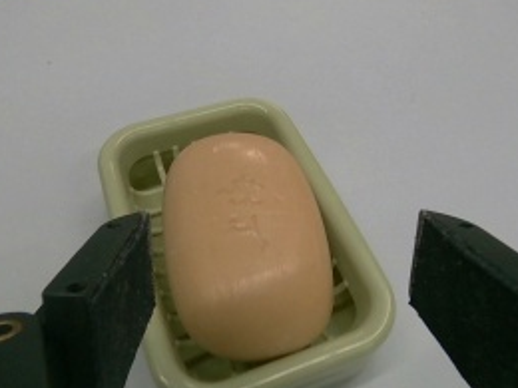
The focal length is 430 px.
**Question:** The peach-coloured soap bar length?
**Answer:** Roughly 8.3 cm at its longest.

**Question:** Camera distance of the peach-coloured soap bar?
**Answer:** The depth is 13.8 cm.

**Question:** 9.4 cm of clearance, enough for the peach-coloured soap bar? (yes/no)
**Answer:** Yes

